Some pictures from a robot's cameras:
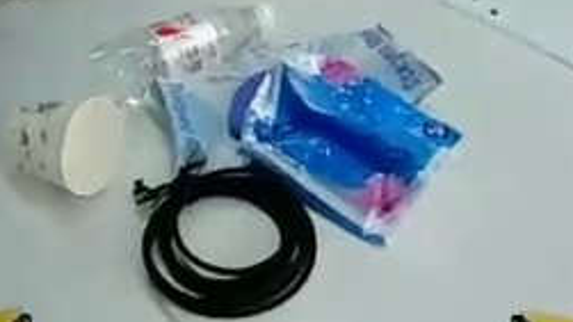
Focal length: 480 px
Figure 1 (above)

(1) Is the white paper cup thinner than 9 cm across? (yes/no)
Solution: Yes
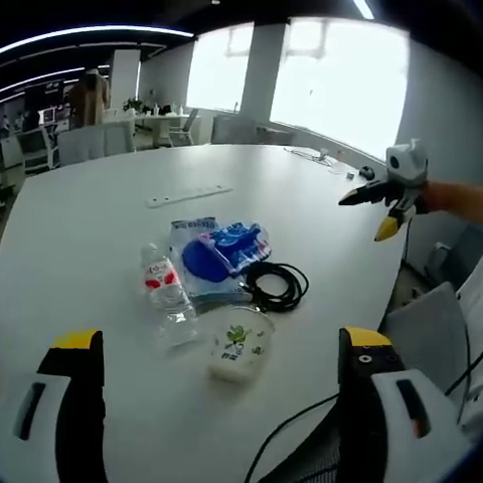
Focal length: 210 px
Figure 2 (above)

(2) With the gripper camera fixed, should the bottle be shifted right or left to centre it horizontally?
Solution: Right
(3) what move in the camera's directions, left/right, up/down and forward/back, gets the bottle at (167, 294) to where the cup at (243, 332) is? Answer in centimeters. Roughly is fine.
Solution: Right 9 cm, down 4 cm, back 4 cm
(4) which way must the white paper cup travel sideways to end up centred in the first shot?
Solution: Right
